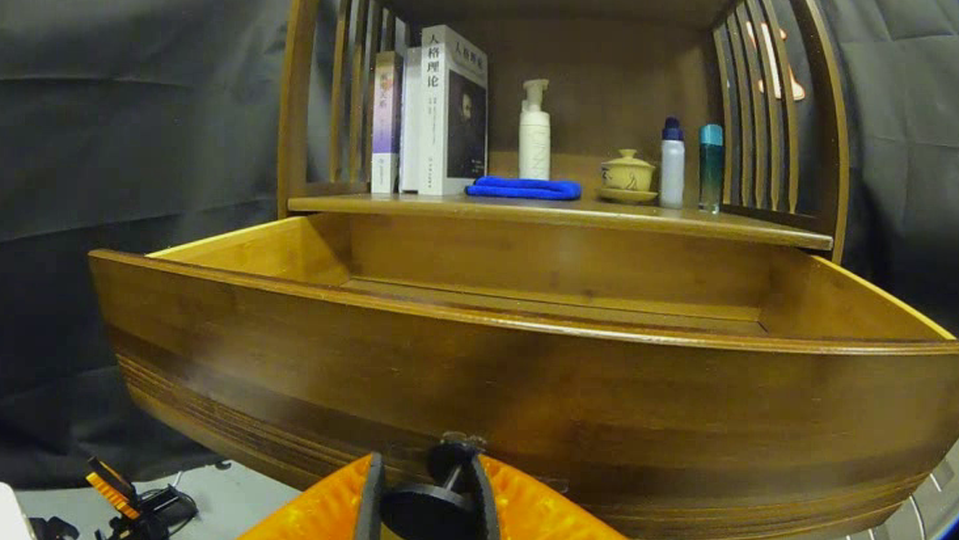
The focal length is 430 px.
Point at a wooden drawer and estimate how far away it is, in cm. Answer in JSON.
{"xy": [677, 368], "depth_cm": 10.9}
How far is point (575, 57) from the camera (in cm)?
58.7
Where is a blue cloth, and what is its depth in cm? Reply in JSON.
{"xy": [491, 185], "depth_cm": 54.7}
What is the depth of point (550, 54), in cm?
59.9
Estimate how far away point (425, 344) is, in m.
0.14
